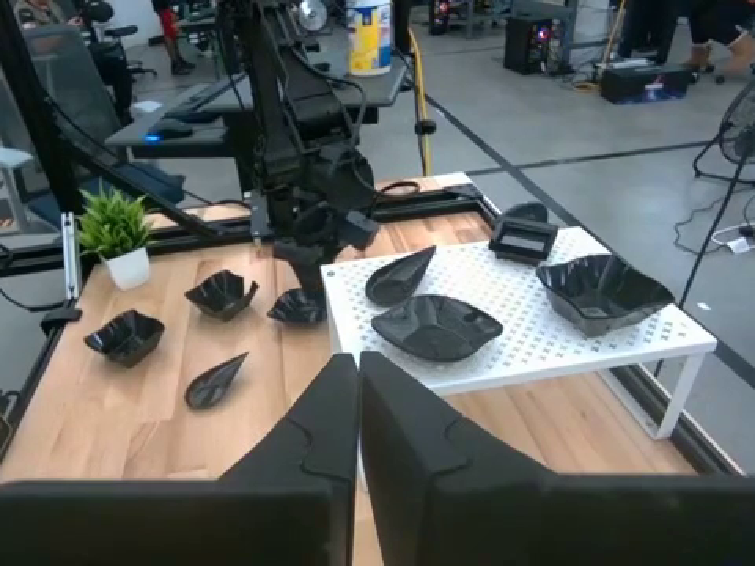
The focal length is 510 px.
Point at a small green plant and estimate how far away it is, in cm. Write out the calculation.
Pixel: (114, 235)
Opposite edges: (114, 189), (114, 257)
Apparent span = 257 - 189 = 68 px
True span ≈ 10.6 cm
Depth = focal length * true span / apparent span = 510 * 10.6 / 68 = 79.5 cm
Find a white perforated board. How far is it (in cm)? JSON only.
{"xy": [543, 351], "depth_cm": 44.6}
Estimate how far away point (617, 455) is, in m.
0.50
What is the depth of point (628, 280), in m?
0.46
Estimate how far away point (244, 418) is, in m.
0.59
